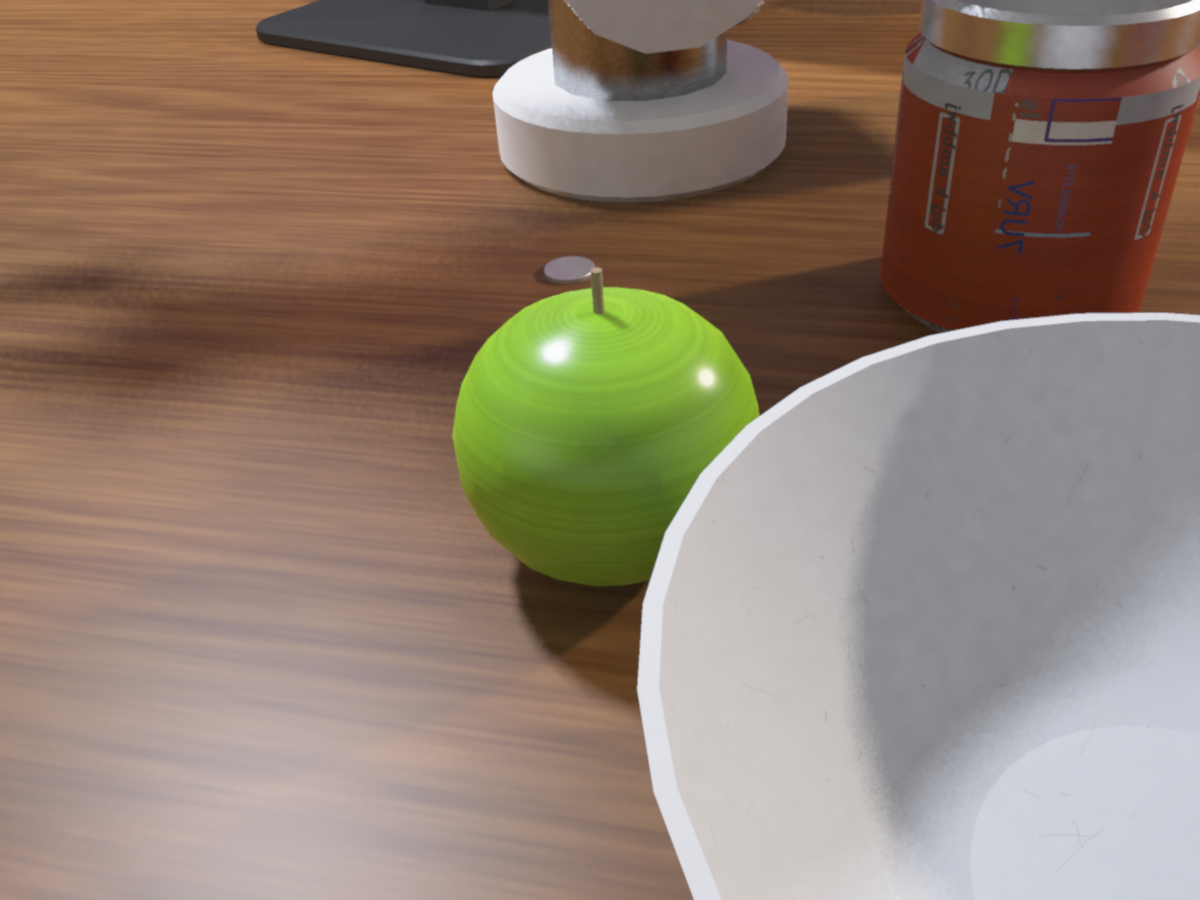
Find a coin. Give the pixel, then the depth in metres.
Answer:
(569, 270), 0.394 metres

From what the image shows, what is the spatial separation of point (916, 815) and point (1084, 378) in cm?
9.8

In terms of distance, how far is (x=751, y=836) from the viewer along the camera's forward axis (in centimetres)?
16.3

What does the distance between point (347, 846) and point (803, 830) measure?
8.9 cm

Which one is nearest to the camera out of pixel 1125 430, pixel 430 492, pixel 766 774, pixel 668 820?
pixel 668 820

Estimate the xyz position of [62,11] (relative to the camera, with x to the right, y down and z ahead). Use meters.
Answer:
(-0.404, -0.330, 0.792)

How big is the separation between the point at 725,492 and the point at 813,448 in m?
0.03

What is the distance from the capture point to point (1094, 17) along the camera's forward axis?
275mm

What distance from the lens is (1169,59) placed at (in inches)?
11.21

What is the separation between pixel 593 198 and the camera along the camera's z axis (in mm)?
448

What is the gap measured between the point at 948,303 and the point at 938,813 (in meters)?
0.18

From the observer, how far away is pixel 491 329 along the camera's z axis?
366mm

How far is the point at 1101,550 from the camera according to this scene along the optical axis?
22.7 cm

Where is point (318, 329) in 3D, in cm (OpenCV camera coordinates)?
(-10.0, -4.3, 37.3)

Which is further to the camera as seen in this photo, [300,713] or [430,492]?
[430,492]

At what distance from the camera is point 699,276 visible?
1.276 feet

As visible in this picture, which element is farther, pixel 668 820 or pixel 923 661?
pixel 923 661

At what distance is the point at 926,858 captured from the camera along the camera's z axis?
19.0 centimetres
